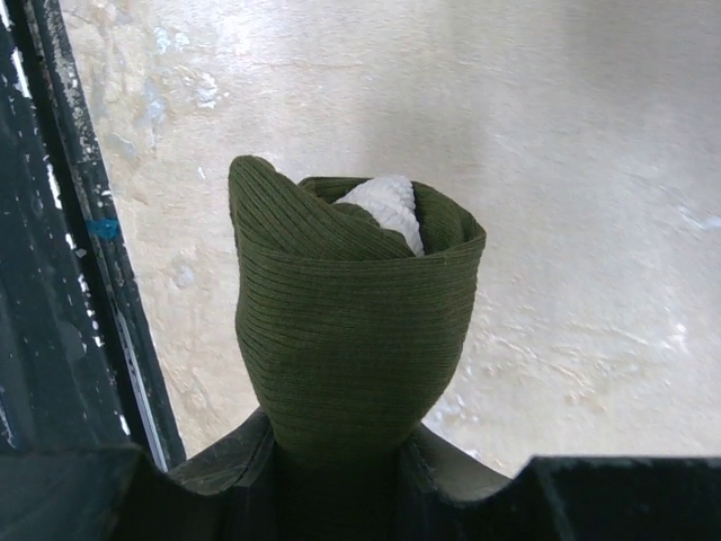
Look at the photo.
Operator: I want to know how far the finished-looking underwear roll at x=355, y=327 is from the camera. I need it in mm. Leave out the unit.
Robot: 91
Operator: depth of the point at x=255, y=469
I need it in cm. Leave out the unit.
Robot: 7.8
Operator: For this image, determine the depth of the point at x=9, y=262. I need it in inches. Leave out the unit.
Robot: 8.4
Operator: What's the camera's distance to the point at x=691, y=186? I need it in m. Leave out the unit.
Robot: 0.174
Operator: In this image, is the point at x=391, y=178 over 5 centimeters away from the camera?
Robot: Yes.
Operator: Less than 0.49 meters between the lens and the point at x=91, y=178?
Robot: Yes.
